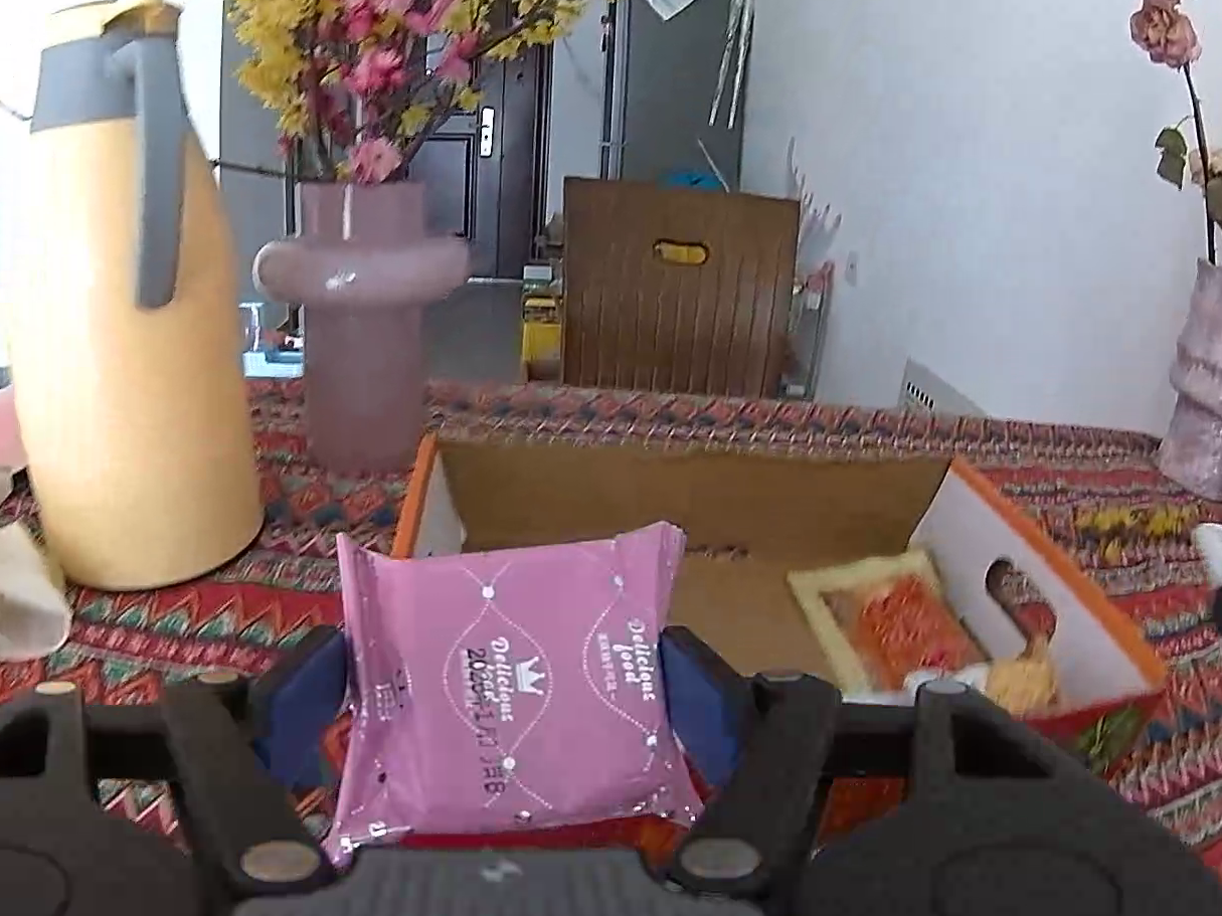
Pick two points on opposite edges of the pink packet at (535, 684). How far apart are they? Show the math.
Actual size ≈ 5.9 cm
Opposite edges: (351, 696), (662, 677)
Size in the image = sqrt((662 - 351)^2 + (696 - 677)^2) = 312 px
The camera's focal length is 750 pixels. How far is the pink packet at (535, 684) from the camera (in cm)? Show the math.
Distance from the camera = focal length * actual size / size in the image = 750 * 5.9 / 312 = 14.2 cm
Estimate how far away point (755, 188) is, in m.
2.656
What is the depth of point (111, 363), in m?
0.325
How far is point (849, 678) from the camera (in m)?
0.325
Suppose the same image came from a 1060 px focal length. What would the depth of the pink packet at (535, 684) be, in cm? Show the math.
Distance from the camera = focal length * actual size / size in the image = 1060 * 5.9 / 312 = 20.0 cm
